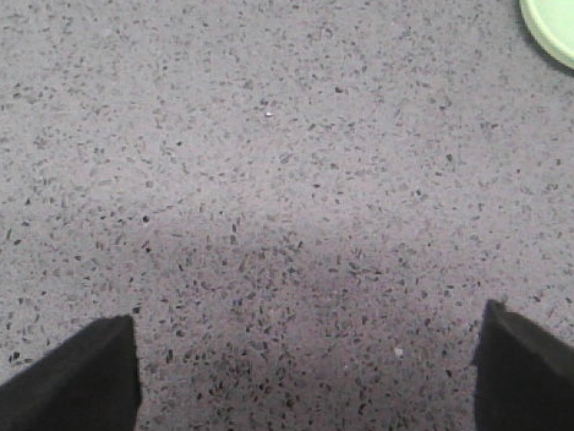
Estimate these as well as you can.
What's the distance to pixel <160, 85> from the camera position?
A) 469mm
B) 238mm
B
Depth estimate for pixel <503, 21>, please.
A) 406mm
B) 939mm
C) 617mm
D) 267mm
D
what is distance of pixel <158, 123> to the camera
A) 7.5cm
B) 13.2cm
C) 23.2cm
C
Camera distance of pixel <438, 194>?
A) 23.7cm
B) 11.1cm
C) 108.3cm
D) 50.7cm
A
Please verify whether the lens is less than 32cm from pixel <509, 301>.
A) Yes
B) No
A
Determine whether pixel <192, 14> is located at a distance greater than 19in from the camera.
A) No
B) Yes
A
